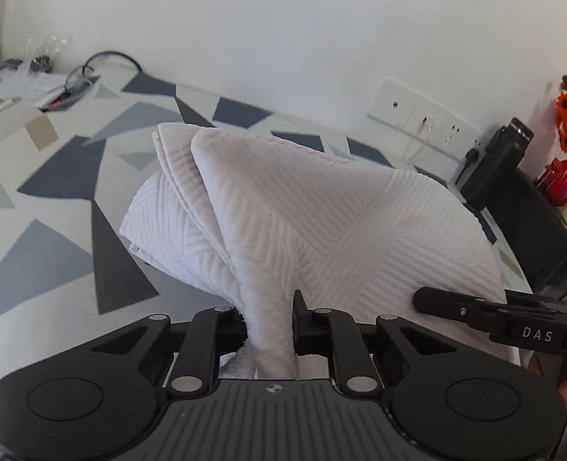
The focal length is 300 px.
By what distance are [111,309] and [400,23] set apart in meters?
0.643

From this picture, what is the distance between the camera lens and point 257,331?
0.101 metres

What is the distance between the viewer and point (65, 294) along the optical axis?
198mm

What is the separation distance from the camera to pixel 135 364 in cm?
6.3

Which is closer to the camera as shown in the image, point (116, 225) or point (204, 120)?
point (116, 225)

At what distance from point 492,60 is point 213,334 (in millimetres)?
756

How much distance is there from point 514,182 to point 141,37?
0.946 m

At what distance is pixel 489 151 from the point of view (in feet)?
1.902

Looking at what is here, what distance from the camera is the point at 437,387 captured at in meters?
0.055

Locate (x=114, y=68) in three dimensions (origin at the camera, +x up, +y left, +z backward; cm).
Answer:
(32.8, 34.1, -47.4)

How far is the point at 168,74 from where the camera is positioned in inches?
20.42

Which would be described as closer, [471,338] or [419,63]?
[471,338]

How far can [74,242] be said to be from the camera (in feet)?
0.767

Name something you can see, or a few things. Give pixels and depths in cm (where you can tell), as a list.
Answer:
- patterned bed cover (51, 217): 24.2 cm
- white ribbed garment (292, 217)
- black case (513, 185): 62.0 cm

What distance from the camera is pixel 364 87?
551mm

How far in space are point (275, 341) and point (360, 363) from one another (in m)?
0.039

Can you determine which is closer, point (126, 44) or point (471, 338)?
point (471, 338)

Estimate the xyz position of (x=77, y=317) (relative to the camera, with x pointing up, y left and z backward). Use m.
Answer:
(-0.070, 0.163, -0.191)
